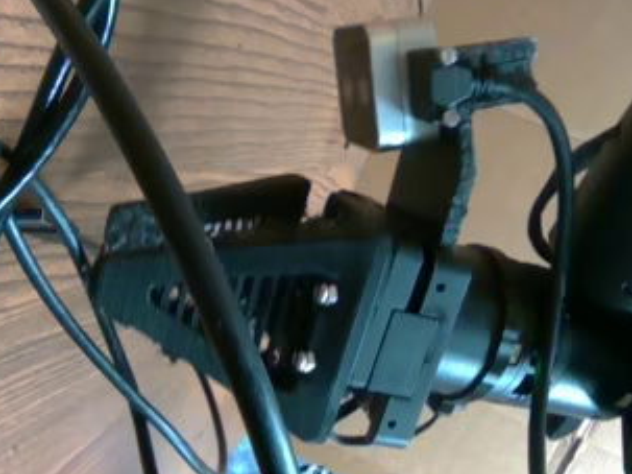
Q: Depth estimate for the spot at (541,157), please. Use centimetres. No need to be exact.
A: About 91 centimetres.
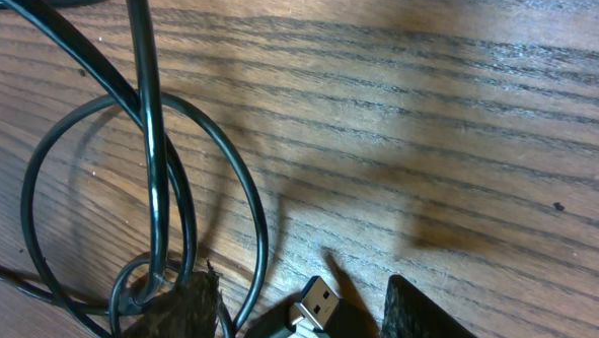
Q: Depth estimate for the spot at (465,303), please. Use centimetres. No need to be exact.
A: About 11 centimetres.
